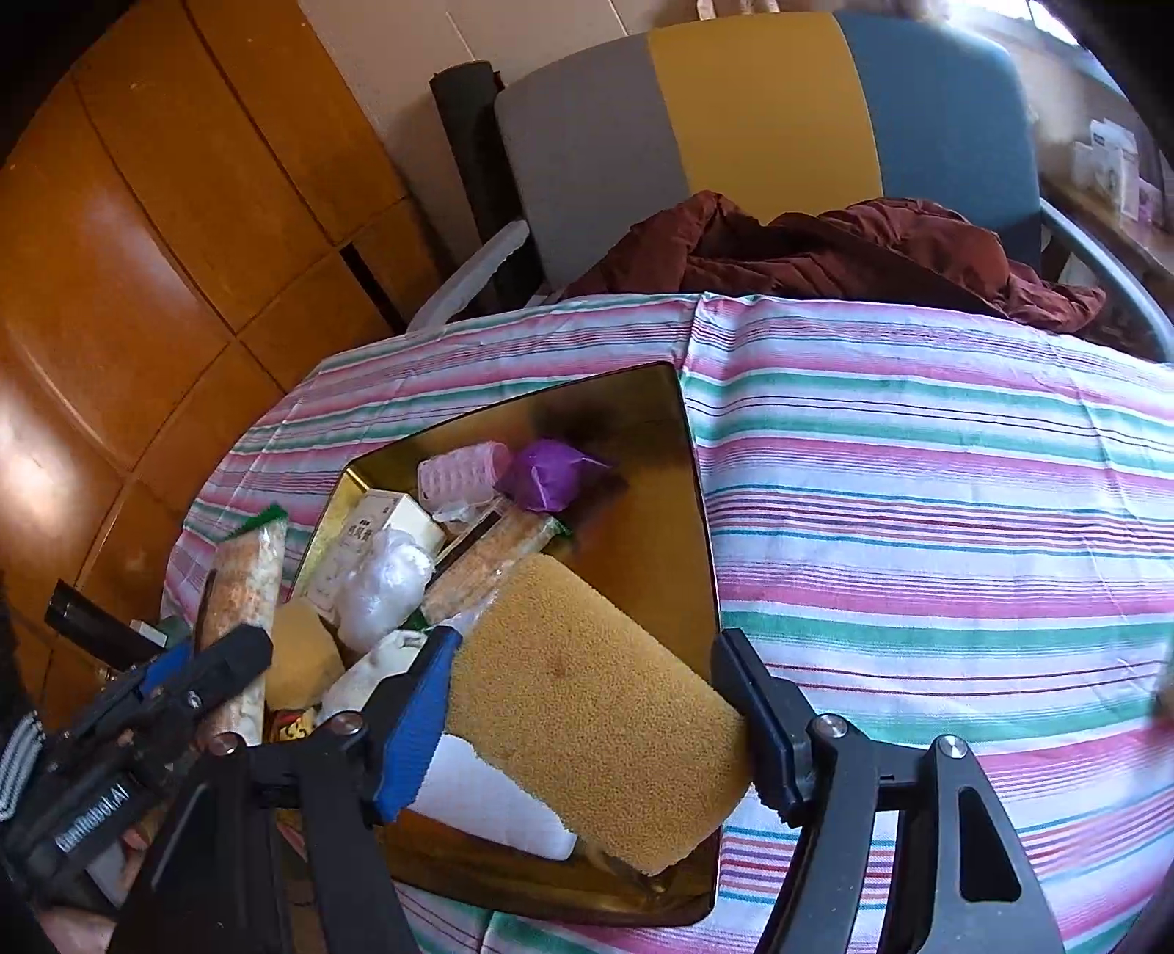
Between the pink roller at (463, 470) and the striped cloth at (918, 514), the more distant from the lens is the pink roller.
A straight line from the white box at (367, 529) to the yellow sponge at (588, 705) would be 0.231 meters long.
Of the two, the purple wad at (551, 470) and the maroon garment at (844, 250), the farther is the maroon garment.
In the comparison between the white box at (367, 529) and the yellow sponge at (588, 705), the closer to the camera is the yellow sponge.
